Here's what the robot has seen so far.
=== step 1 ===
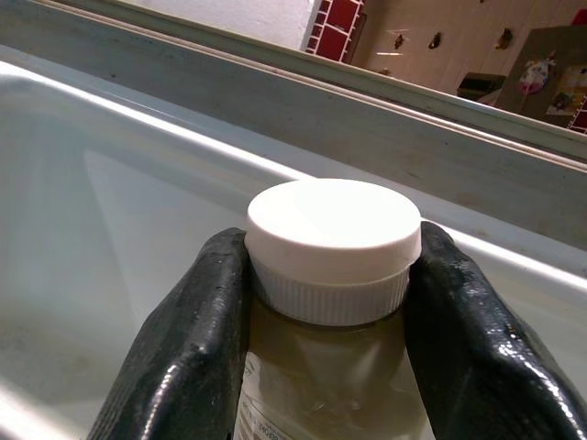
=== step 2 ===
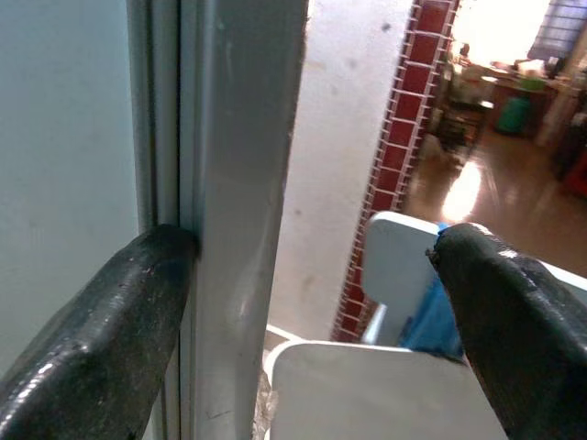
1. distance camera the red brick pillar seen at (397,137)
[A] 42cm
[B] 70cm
B
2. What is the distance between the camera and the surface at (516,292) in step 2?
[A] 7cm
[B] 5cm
A
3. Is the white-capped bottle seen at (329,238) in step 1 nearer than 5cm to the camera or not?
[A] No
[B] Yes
A
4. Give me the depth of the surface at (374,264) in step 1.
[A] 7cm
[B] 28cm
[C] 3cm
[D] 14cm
A
